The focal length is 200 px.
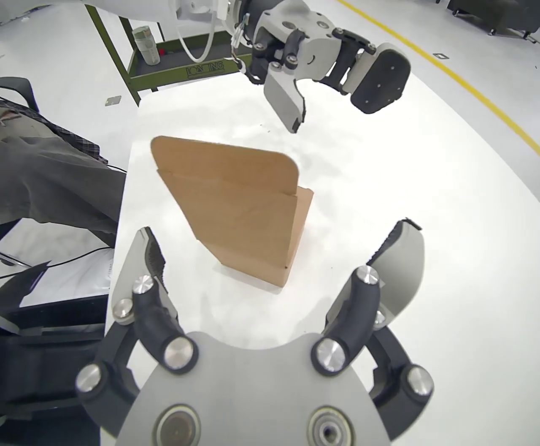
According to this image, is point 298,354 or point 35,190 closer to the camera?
point 298,354

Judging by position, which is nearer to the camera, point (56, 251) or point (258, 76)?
point (258, 76)

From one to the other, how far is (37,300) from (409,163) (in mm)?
865

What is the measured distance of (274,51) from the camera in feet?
0.520

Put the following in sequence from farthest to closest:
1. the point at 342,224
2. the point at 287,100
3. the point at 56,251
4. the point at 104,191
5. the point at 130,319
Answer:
the point at 56,251
the point at 104,191
the point at 342,224
the point at 287,100
the point at 130,319

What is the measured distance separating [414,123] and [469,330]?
32.2cm

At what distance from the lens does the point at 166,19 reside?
0.236m

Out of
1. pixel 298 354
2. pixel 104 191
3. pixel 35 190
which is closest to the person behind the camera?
pixel 298 354

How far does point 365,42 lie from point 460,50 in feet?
9.187

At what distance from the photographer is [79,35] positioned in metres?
2.337

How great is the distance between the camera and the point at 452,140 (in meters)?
0.309

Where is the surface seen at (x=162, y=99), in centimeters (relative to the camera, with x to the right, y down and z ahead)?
(-21.4, -25.9, 43.4)

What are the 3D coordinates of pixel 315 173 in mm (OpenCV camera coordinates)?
(83, -65, 302)

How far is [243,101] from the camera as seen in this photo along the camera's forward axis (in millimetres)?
401

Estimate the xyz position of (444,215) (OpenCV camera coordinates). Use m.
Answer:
(0.246, -0.002, 0.251)

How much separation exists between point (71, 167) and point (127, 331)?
1.729 ft

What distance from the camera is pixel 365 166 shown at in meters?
0.300

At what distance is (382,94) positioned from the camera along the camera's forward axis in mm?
184

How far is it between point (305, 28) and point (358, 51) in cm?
5.4

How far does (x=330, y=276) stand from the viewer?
9.08 inches

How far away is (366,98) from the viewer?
0.193 metres

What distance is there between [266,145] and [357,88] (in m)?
0.172

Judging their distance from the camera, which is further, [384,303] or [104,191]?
[104,191]
